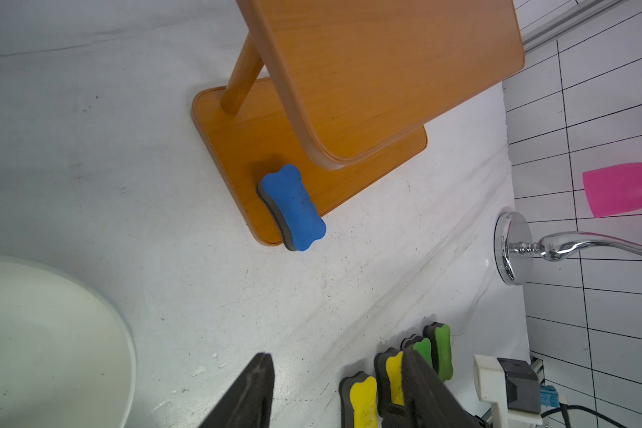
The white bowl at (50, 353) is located 7.2 inches from the end effector's fingertips.
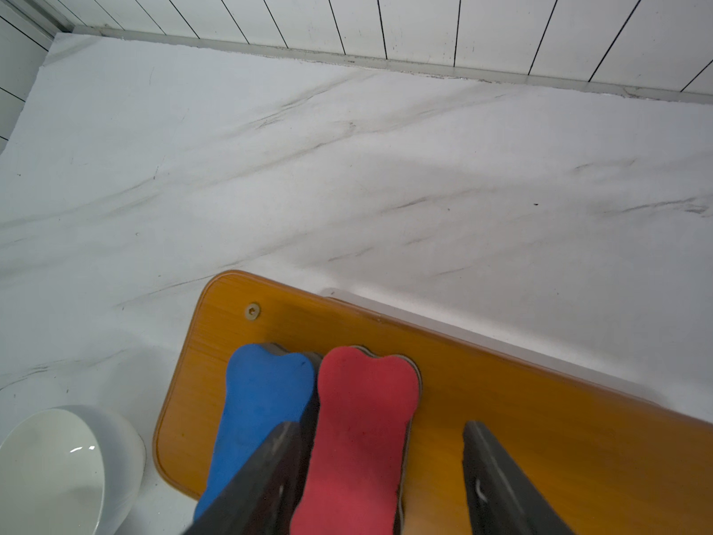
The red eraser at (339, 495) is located 1.1 inches from the end effector's fingertips.
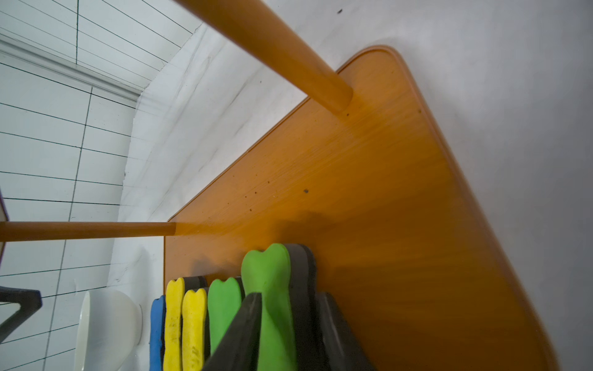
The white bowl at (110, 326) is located 12.7 inches from the end effector's fingertips.
